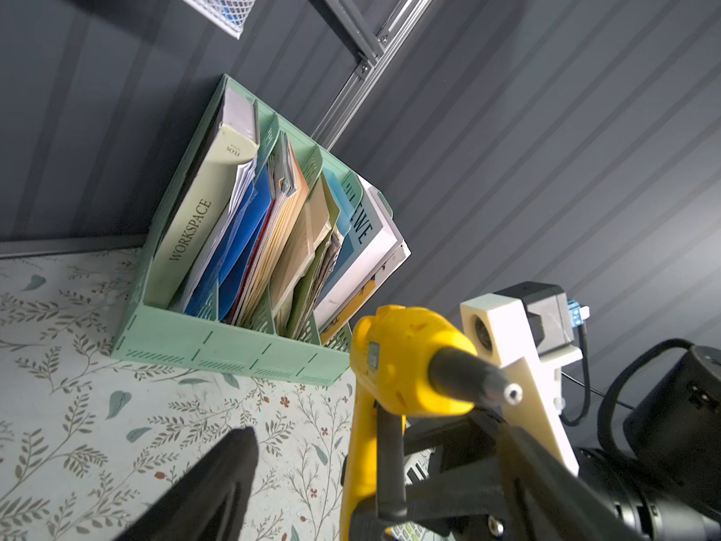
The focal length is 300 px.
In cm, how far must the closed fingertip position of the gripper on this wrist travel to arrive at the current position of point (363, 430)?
5.4

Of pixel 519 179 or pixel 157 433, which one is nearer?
pixel 157 433

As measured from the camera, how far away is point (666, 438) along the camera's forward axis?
15.9cm

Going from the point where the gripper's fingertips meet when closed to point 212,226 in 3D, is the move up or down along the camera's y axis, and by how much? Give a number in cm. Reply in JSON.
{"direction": "up", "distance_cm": 10.1}

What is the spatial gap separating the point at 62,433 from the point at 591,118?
0.79m

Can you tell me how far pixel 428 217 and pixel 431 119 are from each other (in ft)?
0.58

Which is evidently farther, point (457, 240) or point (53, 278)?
point (457, 240)

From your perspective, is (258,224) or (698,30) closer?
(258,224)

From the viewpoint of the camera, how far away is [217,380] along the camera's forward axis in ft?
1.40

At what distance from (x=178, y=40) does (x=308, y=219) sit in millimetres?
241

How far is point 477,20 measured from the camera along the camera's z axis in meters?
0.54

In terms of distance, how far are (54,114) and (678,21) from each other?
0.83 meters

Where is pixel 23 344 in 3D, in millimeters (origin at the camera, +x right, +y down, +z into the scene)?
(-339, 70, 320)

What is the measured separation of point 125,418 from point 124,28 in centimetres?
38.2

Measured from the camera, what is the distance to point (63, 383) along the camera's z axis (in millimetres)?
319

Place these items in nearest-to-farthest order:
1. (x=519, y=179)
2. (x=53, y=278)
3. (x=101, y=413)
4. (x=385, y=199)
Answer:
1. (x=101, y=413)
2. (x=53, y=278)
3. (x=519, y=179)
4. (x=385, y=199)

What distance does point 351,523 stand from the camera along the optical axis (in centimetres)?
14.3

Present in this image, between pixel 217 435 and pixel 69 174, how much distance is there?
1.159ft

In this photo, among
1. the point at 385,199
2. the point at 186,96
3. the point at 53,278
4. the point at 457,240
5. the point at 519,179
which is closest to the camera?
the point at 53,278

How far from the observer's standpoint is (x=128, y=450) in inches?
12.45

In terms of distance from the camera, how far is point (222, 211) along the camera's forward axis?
368 millimetres

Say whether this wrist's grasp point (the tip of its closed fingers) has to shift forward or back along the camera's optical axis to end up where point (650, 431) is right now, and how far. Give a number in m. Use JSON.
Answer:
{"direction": "forward", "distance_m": 0.072}

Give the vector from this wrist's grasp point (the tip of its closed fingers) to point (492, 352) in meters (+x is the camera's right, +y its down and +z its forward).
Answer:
(0.066, -0.010, 0.063)

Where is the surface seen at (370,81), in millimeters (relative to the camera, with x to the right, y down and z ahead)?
(22, -360, 616)

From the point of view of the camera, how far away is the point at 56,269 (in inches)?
15.23

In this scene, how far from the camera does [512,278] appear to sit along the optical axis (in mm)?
571

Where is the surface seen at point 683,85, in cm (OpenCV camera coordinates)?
(48.9, -26.2, 43.7)
